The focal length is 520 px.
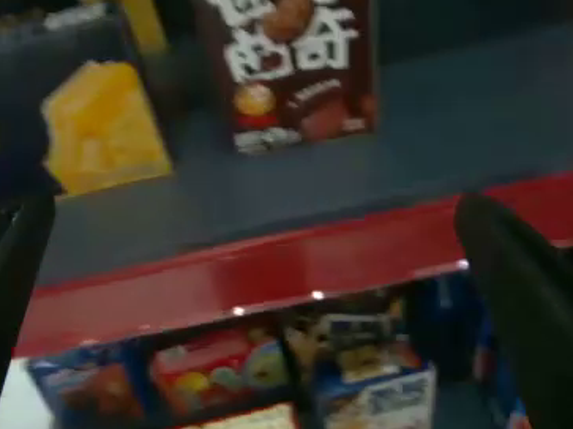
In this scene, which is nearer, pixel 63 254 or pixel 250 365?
pixel 63 254

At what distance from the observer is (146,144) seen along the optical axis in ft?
1.029

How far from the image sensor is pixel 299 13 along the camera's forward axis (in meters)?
0.275

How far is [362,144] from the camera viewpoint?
12.95 inches

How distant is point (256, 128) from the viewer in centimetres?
32.1

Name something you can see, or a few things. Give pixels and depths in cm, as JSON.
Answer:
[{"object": "shelf", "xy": [466, 117], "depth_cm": 33.5}]

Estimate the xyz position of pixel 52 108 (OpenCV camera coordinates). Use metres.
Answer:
(-0.134, -0.061, 0.284)

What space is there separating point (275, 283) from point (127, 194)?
11.4cm

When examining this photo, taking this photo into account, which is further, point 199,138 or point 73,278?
point 199,138

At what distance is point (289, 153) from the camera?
0.330 meters

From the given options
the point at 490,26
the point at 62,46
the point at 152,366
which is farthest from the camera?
the point at 152,366

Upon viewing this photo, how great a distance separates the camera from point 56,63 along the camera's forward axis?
269mm

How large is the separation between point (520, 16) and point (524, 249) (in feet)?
1.200

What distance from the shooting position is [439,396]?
2.055 ft

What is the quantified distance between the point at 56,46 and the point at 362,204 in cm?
18.4

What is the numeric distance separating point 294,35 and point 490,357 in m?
0.445

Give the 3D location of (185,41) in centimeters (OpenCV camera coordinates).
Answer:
(-9.4, -16.0, 47.6)

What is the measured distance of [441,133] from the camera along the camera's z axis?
12.86 inches
